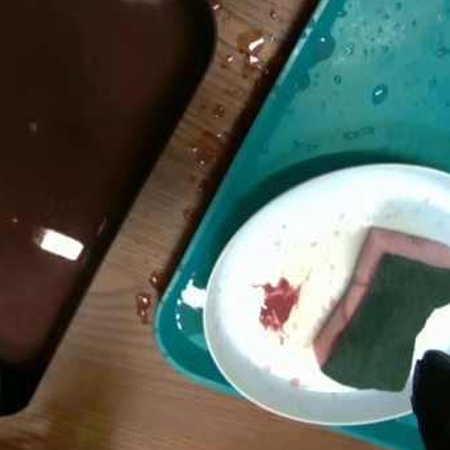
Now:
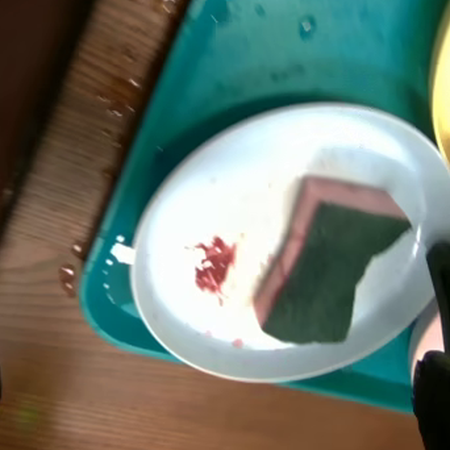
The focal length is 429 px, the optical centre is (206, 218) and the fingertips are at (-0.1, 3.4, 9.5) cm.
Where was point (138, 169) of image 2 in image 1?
[218, 212]
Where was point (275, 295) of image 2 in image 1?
[336, 338]
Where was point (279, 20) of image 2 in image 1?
[354, 87]
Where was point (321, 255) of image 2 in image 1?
[384, 303]
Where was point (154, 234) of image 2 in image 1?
[226, 271]
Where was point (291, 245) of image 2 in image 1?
[354, 291]
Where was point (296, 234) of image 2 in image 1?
[360, 281]
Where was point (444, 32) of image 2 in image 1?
out of view
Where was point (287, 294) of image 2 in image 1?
[348, 338]
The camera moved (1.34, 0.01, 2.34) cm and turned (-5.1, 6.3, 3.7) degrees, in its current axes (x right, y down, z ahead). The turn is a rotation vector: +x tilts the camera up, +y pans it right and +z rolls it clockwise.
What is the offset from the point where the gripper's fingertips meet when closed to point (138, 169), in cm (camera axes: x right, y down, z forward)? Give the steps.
In image 1: (218, 212)
Lens distortion: small
Without the rotation = (218, 212) rotated by (5.1, -6.3, -3.7) degrees = (169, 174)
Shift in x = 169 - 138 = 31 px
Pixels from centre = 169 - 206 = -37 px
Depth = (focal length * move right - pixels from centre * move ahead) / shift = (429 * 1.34 - (-37) * 2.34) / 31 = (574.86 - (-86.58)) / 31 = 661.44 / 31 = 21.3 cm
Right of the camera = (x - centre x) * depth / focal length = (138 - 206) * 21.3 / 429 = -3.4 cm
Down from the camera = (y - centre y) * depth / focal length = (169 - 218) * 21.3 / 429 = -2.4 cm
From the fingertips = (right, down, depth) - fingertips = (-3.4, -2.4, 21.3) - (-0.1, 3.4, 9.5) = (-3.3, -5.8, 11.8) cm
Would the fingertips close on that exact spot? no
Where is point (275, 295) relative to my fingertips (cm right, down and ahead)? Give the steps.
In image 1: (336, 338)
Lens distortion: small
Without the rotation = (336, 338) rotated by (5.1, -6.3, -3.7) degrees = (290, 288)
Shift in x = 290 - 275 = 15 px
Pixels from centre = 290 - 206 = 84 px
Depth = (focal length * move right - pixels from centre * move ahead) / shift = (429 * 1.34 - 84 * 2.34) / 15 = (574.86 - 196.56) / 15 = 378.3 / 15 = 25.2 cm
Right of the camera = (x - centre x) * depth / focal length = (275 - 206) * 25.2 / 429 = 4.1 cm
Down from the camera = (y - centre y) * depth / focal length = (295 - 218) * 25.2 / 429 = 4.5 cm
From the fingertips = (right, down, depth) - fingertips = (4.1, 4.5, 25.2) - (-0.1, 3.4, 9.5) = (4.2, 1.1, 15.7) cm
Would the fingertips close on that exact spot? no
